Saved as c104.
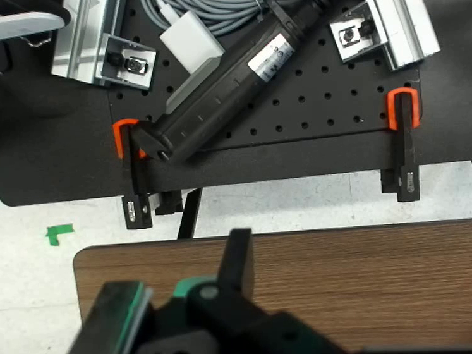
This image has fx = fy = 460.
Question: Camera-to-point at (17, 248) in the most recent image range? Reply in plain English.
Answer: Its depth is about 1387 millimetres.

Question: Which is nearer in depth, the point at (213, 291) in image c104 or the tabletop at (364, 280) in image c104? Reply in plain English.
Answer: That's the point at (213, 291) in image c104.

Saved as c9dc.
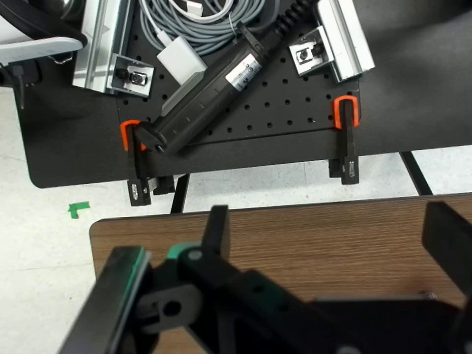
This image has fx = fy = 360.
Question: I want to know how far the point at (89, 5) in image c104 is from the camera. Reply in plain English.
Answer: 469 millimetres.

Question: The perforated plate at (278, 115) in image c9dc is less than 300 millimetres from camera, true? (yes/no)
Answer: no

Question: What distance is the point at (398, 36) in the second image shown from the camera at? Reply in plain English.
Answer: About 435 millimetres.

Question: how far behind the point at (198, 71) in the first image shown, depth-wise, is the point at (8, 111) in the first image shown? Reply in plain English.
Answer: The point at (8, 111) in the first image shown sits 75 millimetres further back.

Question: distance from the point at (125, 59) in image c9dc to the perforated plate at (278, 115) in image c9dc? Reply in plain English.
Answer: That's roughly 202 millimetres.

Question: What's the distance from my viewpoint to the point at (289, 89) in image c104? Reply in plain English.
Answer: Close to 465 millimetres.

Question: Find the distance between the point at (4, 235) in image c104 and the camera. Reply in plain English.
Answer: Its depth is about 1390 millimetres.

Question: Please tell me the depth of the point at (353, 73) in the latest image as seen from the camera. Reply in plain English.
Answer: The depth is 421 millimetres.

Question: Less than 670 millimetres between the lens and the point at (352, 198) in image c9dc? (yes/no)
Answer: no

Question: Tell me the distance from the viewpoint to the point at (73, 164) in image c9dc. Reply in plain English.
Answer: About 515 millimetres from the camera.

